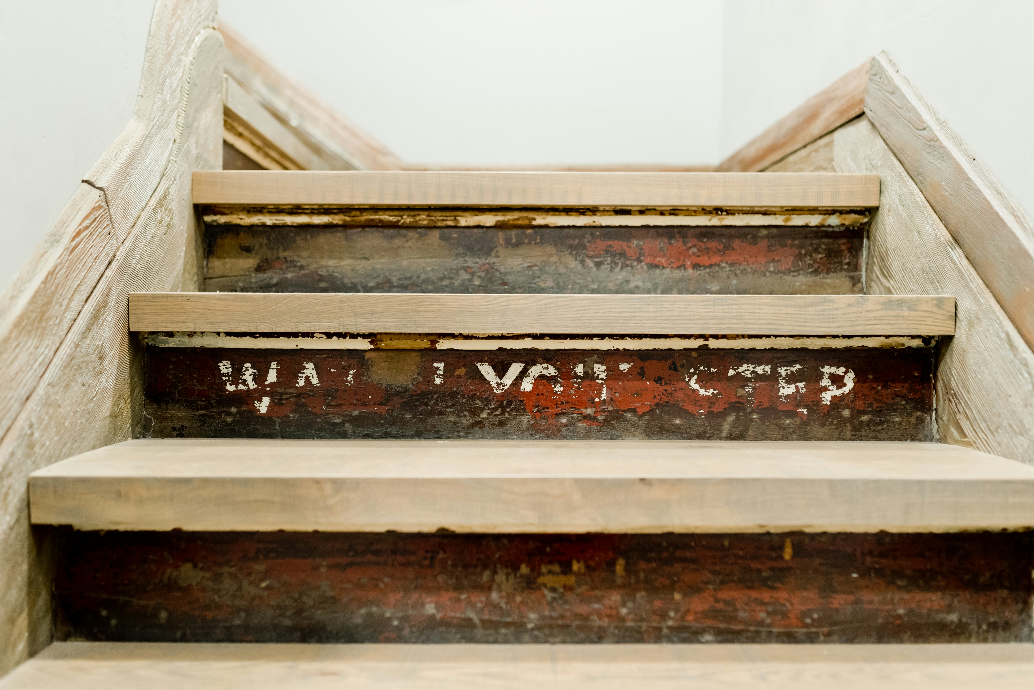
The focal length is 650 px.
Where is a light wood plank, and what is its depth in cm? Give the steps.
Pixel: (533, 311)
Edges: (129, 311), (954, 317)
Span in pixels = sqrt((954 - 129)^2 + (317 - 311)^2) = 825 px
True span: about 90.0 cm
Depth = focal length * true span / span in pixels = 650 * 90.0 / 825 = 70.9 cm
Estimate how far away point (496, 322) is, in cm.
70.9
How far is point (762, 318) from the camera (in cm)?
70.9
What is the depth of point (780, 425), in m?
0.74
